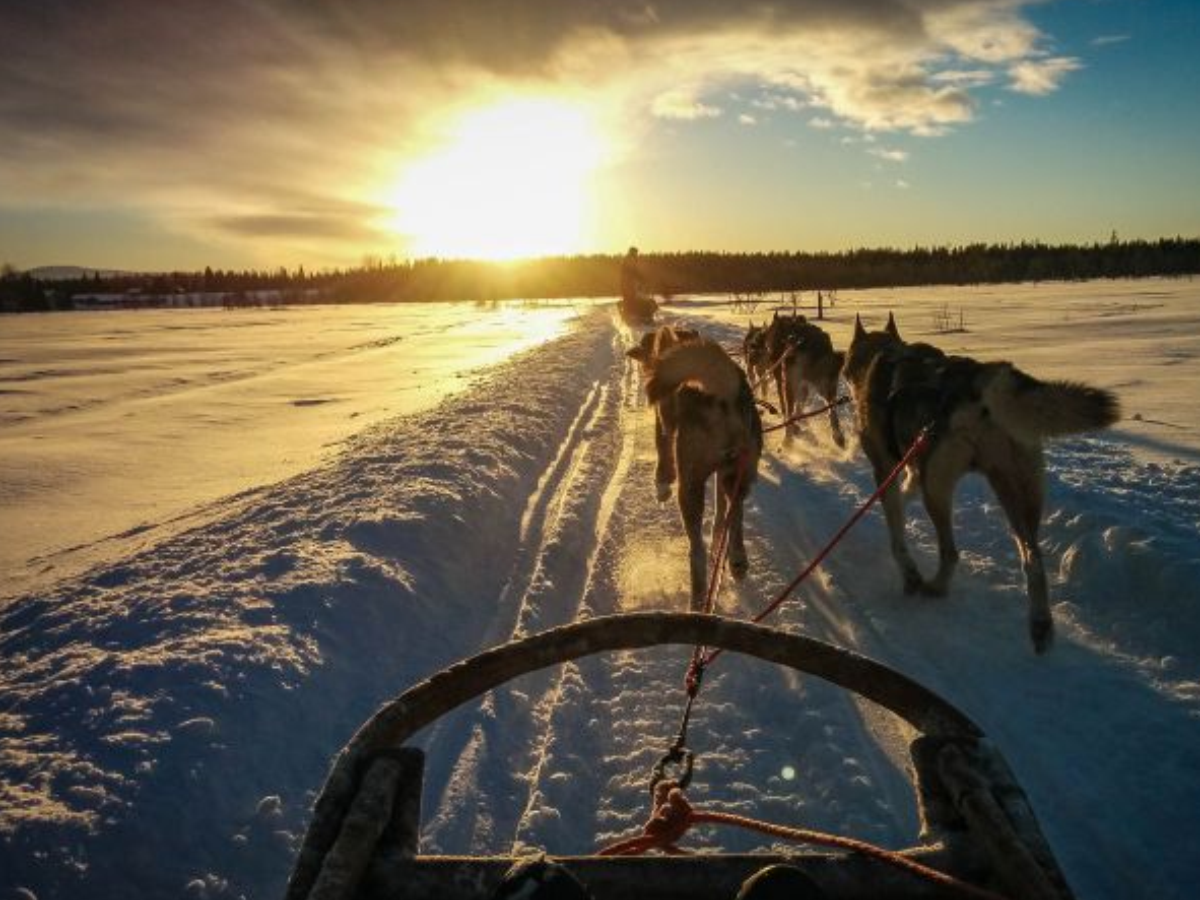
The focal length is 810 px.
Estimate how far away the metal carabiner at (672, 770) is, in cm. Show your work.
Opposite edges: (680, 741), (680, 788)
Real span: about 18.0 cm
Span in pixels = 788 - 741 = 47 px
Depth = focal length * real span / span in pixels = 810 * 18.0 / 47 = 310.2 cm
